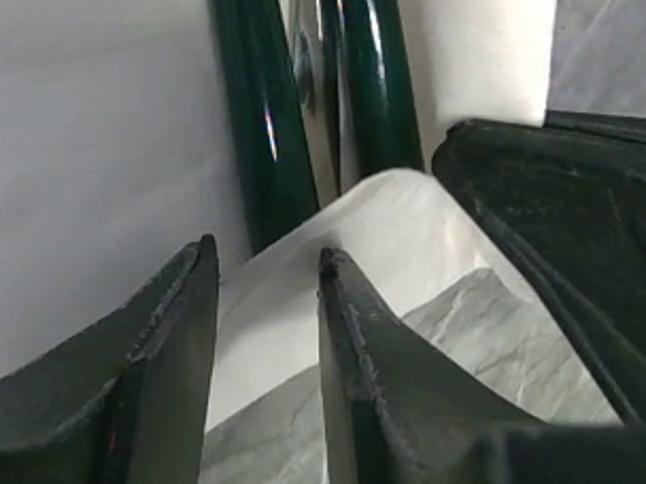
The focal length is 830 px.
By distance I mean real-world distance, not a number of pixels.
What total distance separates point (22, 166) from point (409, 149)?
7.5 centimetres

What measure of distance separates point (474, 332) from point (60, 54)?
5.58 inches

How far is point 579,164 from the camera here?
0.448ft

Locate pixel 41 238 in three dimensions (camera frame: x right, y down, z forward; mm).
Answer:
(-48, -1, 139)

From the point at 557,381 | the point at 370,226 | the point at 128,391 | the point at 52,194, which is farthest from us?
the point at 557,381

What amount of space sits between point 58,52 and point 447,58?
66 mm

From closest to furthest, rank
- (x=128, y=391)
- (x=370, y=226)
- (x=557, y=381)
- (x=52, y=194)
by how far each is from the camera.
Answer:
(x=128, y=391)
(x=52, y=194)
(x=370, y=226)
(x=557, y=381)

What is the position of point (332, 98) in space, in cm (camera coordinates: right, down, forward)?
(0.2, -2.9, 16.4)

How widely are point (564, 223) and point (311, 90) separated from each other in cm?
5.5

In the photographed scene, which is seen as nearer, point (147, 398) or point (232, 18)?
point (147, 398)

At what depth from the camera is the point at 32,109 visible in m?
0.130

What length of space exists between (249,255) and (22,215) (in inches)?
1.88

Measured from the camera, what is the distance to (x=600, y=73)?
226mm

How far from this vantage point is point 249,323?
0.171m

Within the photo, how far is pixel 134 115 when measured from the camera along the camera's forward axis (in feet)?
0.464

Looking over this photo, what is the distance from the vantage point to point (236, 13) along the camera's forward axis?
0.138 m

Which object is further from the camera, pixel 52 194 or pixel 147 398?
pixel 52 194

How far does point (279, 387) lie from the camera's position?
7.46 inches

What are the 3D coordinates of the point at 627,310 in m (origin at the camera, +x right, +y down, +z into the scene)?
(0.051, 0.011, 0.143)

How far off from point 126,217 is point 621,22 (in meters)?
0.150

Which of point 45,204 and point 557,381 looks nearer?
point 45,204

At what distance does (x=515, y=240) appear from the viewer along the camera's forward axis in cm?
14.9

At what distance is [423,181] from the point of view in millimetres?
166
